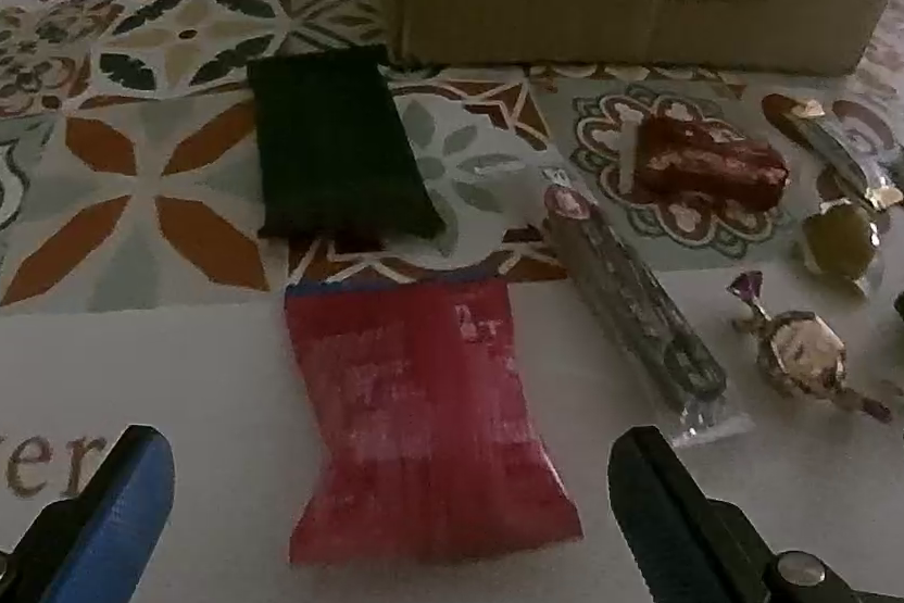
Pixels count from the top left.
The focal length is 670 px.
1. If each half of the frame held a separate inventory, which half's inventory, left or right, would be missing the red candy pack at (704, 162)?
Left.
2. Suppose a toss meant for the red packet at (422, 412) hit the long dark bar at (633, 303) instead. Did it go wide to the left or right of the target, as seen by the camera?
Right.
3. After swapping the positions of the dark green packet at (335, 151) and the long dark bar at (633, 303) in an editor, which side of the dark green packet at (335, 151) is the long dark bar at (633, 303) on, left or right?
Left.
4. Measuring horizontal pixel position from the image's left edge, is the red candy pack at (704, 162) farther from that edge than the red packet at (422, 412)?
Yes.
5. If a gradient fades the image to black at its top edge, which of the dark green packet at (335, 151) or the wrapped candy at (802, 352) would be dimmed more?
The dark green packet.
